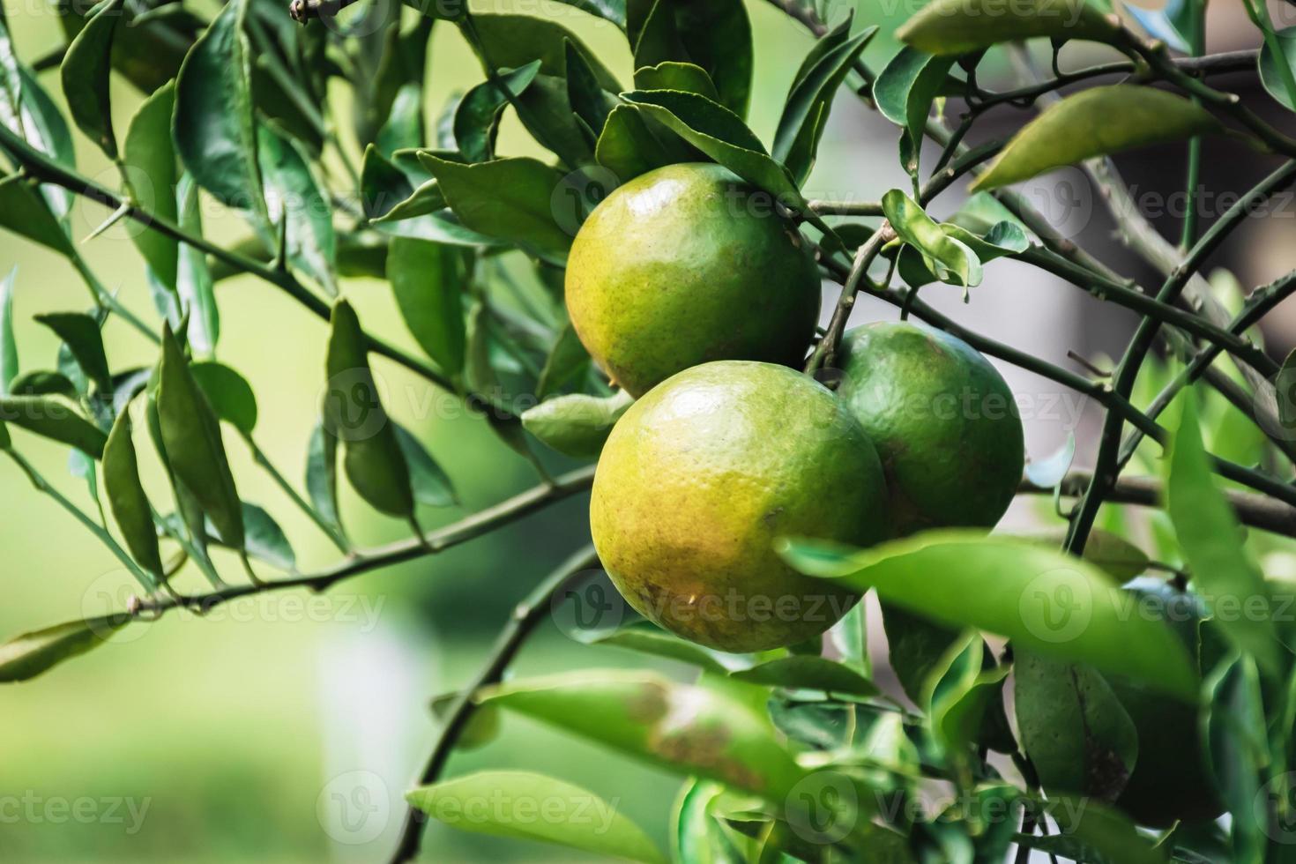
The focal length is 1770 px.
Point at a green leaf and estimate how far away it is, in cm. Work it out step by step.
Pixel: (1009, 598)
Endpoints: (783, 543), (1188, 656)
Apparent span = sqrt((1188 - 783)**2 + (656 - 543)**2) = 420 px
Real span ~ 7.4 cm
Depth = focal length * real span / apparent span = 1770 * 7.4 / 420 = 31.2 cm
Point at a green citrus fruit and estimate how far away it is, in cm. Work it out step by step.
Pixel: (735, 502)
Endpoints: (647, 617), (823, 389)
Apparent span = sqrt((823 - 647)**2 + (617 - 389)**2) = 288 px
Real span ~ 6.5 cm
Depth = focal length * real span / apparent span = 1770 * 6.5 / 288 = 39.9 cm
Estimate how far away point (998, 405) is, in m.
0.441
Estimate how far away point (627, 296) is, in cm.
43.8
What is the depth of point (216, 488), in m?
0.522
